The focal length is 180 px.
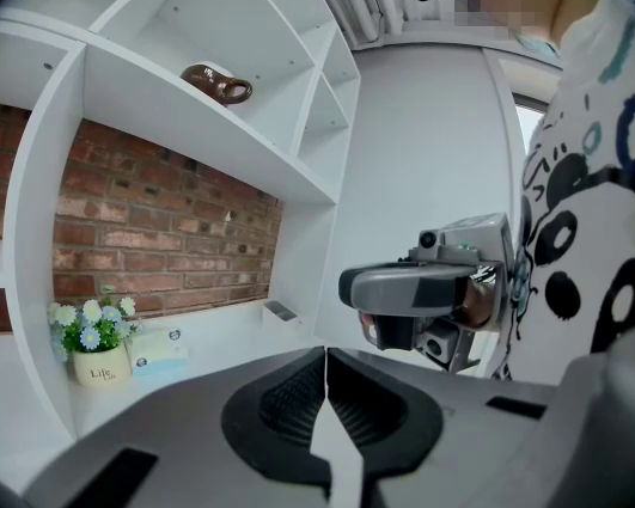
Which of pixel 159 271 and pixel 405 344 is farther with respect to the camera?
pixel 159 271

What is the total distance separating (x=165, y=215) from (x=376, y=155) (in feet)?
3.212

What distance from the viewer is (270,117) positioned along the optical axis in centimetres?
41.4

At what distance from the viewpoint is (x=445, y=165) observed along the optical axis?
0.739m

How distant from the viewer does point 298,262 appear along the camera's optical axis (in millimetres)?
705

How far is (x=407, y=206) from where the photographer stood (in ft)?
2.677

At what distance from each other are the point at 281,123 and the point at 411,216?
0.697 metres

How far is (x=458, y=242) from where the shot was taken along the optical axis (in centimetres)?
15.1

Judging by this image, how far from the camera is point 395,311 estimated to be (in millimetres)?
103

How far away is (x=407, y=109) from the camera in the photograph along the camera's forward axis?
0.831 m

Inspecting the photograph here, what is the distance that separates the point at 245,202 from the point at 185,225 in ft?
0.789

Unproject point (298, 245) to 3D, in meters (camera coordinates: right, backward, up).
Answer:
(-0.075, -0.710, 0.033)

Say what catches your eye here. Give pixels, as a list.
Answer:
- small white flower pot (101, 368)
- pale box (158, 359)

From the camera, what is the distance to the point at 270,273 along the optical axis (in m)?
0.859

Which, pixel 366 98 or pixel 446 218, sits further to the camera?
pixel 366 98

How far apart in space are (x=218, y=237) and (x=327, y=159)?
0.491 meters

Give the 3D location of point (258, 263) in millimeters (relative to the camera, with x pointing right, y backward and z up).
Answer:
(-258, -778, -42)

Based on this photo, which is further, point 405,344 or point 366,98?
point 366,98
